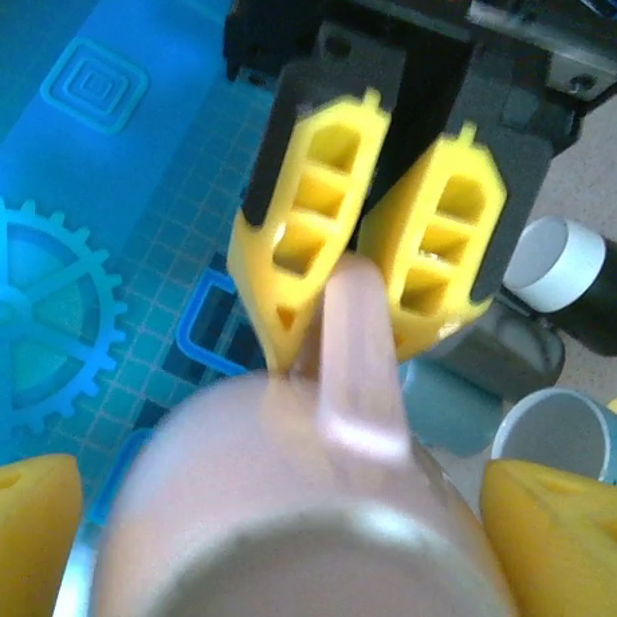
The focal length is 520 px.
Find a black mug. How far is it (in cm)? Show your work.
Pixel: (600, 291)
Edge pixels: (568, 333), (614, 241)
Span in the image = √((614 - 568)² + (333 - 241)²) = 103 px
True span ≈ 7.8 cm
Depth = focal length · true span / span in the image = 520 · 7.8 / 103 = 39.4 cm
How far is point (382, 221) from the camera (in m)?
0.140
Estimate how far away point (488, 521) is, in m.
0.091
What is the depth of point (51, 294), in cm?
63.5
